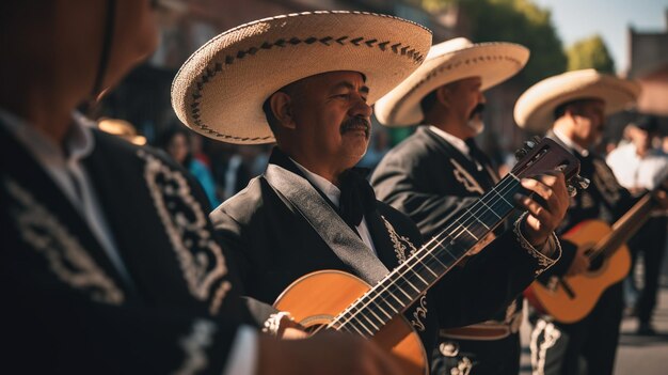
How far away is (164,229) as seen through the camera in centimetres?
129

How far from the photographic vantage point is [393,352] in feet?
7.09

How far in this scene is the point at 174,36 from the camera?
19109 mm

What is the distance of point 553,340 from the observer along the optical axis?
4891mm

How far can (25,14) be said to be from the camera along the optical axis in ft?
3.59

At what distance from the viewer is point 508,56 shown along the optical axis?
4.67m

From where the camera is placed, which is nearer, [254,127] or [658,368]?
[254,127]

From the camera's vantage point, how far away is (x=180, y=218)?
1.35m

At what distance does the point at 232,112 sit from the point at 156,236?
181 cm

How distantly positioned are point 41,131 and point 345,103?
1.90 meters

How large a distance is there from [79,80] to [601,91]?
16.7 feet

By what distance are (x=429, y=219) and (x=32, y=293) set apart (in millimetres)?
3006

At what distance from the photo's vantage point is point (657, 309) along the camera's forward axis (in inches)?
375

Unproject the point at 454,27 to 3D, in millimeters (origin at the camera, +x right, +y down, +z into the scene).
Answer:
(6615, -8820, 43406)

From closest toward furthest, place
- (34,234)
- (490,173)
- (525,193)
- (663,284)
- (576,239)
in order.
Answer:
(34,234), (525,193), (490,173), (576,239), (663,284)

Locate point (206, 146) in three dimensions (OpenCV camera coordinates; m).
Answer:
(-1.94, -0.62, 11.96)

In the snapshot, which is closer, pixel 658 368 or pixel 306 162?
pixel 306 162

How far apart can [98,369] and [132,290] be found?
0.18 metres

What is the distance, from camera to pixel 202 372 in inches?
41.4

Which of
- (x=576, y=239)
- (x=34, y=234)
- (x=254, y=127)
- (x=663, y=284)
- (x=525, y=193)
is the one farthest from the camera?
(x=663, y=284)

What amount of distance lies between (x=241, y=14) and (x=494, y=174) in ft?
62.0

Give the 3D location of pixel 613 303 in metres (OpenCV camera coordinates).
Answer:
(1.78, 0.74, 5.02)
